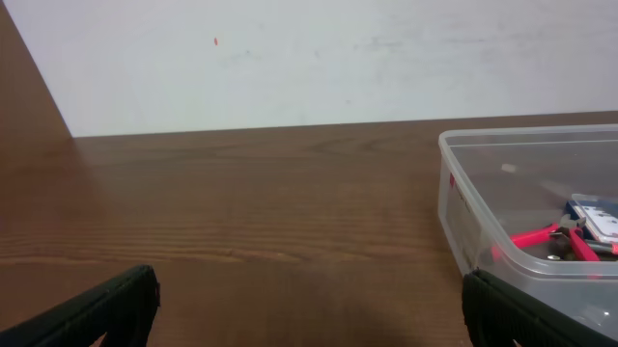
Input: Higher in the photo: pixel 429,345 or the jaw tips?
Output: In the photo, the jaw tips appear higher than pixel 429,345.
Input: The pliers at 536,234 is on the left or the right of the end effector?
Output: Going by the photo, right.
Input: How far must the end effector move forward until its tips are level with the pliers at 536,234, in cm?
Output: 17.4cm in the pointing direction.
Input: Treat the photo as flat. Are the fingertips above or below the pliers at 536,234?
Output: In the photo, the fingertips are below the pliers at 536,234.
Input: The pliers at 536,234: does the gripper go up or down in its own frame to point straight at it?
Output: You'd move down.
